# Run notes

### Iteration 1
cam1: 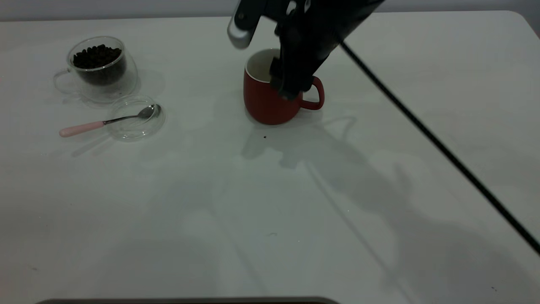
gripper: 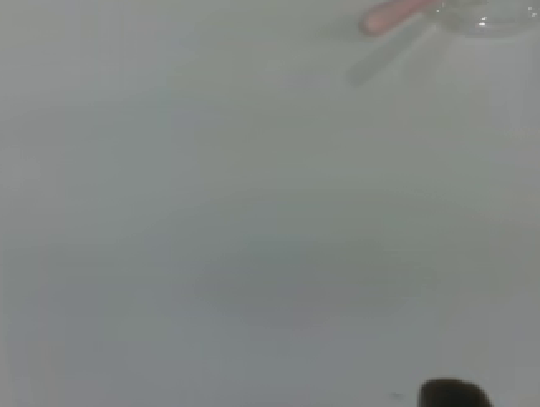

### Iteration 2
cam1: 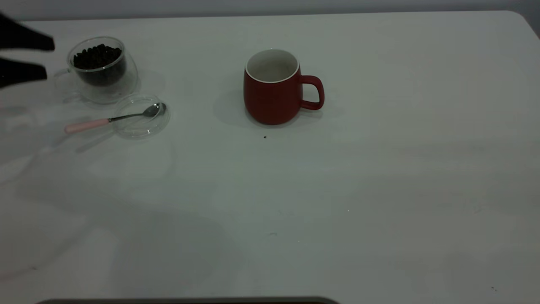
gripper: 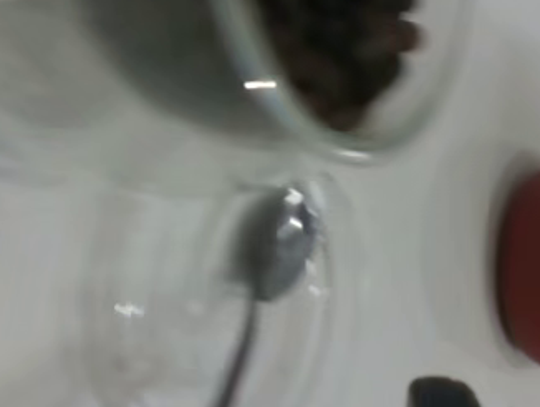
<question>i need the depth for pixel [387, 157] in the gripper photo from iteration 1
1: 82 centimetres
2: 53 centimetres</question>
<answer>2</answer>
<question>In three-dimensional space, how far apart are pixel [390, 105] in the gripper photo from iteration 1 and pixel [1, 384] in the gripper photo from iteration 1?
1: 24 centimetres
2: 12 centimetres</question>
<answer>1</answer>
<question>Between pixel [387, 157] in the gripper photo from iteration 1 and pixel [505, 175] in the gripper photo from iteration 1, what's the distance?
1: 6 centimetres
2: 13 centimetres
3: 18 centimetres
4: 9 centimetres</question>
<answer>1</answer>
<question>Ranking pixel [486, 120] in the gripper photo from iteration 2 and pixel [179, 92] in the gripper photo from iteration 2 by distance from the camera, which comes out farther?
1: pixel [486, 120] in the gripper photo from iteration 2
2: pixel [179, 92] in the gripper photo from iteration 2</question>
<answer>1</answer>
